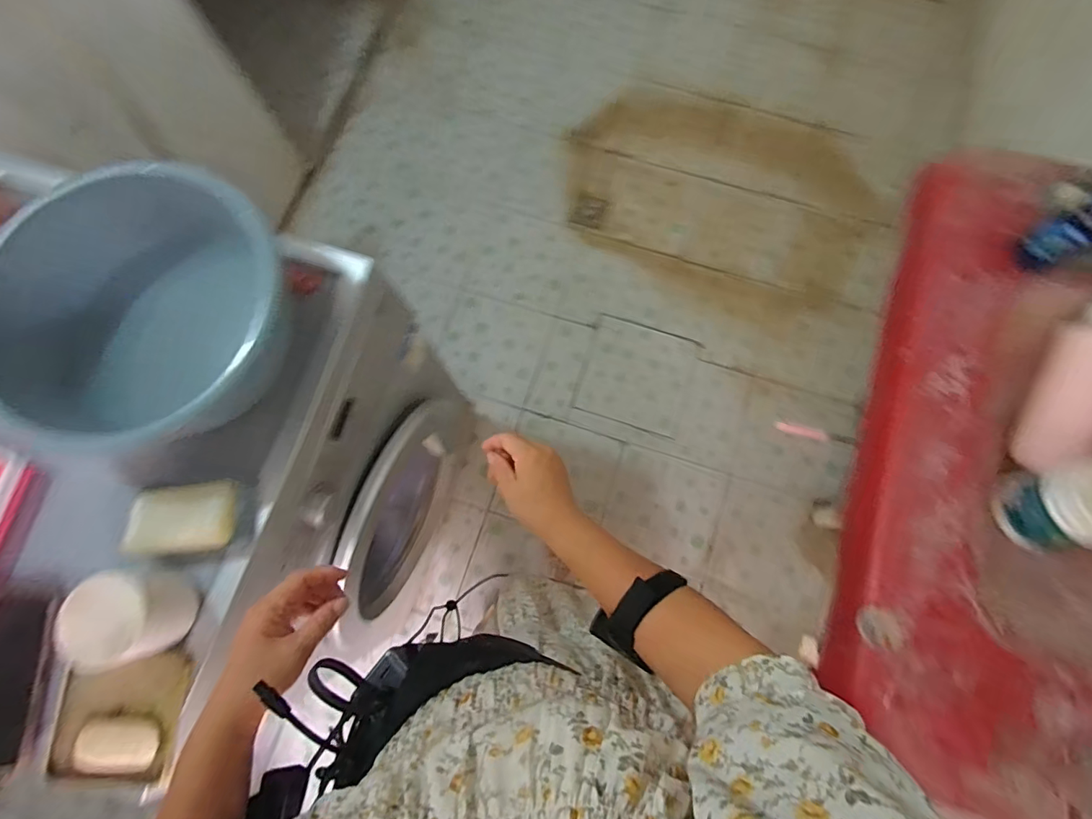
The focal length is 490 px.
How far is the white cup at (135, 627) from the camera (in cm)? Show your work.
Edges: (53, 641), (199, 592)
Real span ≈ 14.6 cm
Span in the image = √((199 - 53)² + (641 - 592)²) = 154 px
Distance = focal length · real span / span in the image = 490 · 14.6 / 154 = 46.5 cm
